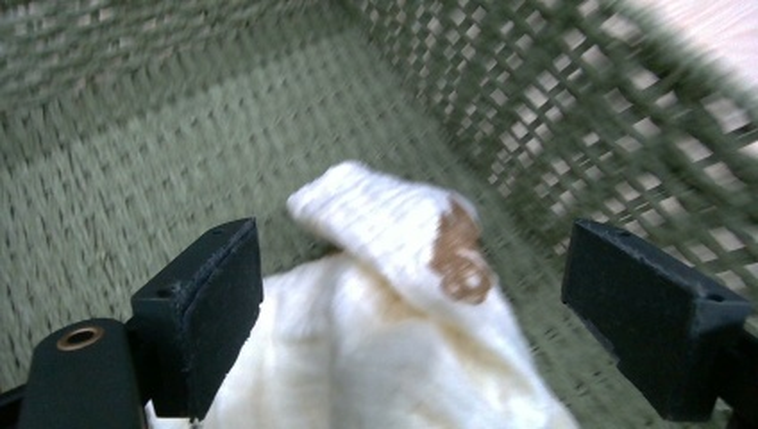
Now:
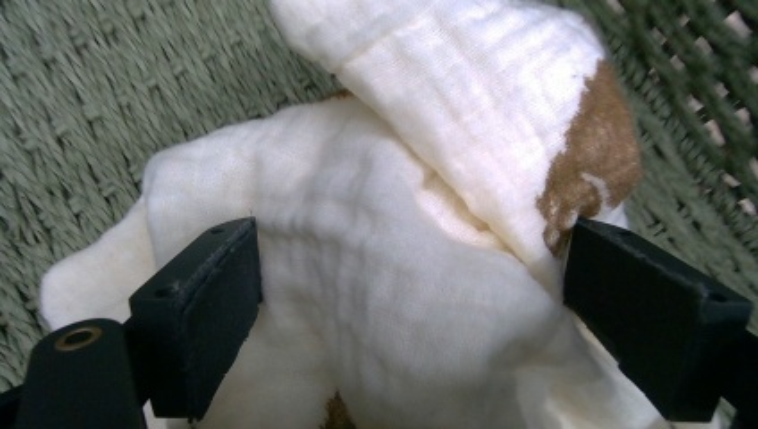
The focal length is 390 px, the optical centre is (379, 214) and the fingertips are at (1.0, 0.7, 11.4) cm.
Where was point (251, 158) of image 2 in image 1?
[277, 295]
